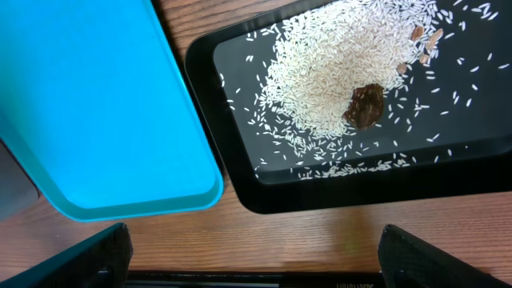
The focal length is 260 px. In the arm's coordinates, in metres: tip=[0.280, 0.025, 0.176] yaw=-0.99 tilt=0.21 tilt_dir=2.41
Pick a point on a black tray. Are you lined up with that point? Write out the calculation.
Black tray: pixel (468, 173)
Spot straight below the gripper: (293, 94)
Error right in the image ≈ 0.165 m
Error up in the image ≈ -0.060 m
Image right, in the arm's axes = (cos(yaw), sin(yaw)) = (cos(-0.99), sin(-0.99)) = (0.549, -0.836)
Image up, in the arm's axes = (-sin(yaw), cos(yaw)) = (0.836, 0.549)
Move = error right · image right + error up · image up = 0.165 · (0.549, -0.836) + (-0.060) · (0.836, 0.549) = (0.040, -0.171) m
New position = tip + move = (0.280, 0.025) + (0.040, -0.171) = (0.320, -0.146) m
Distance to move = √(0.040² + (-0.171)²) = 0.176 m
Lined up (within 0.02 m)? 0.176 ≥ 0.02, so no
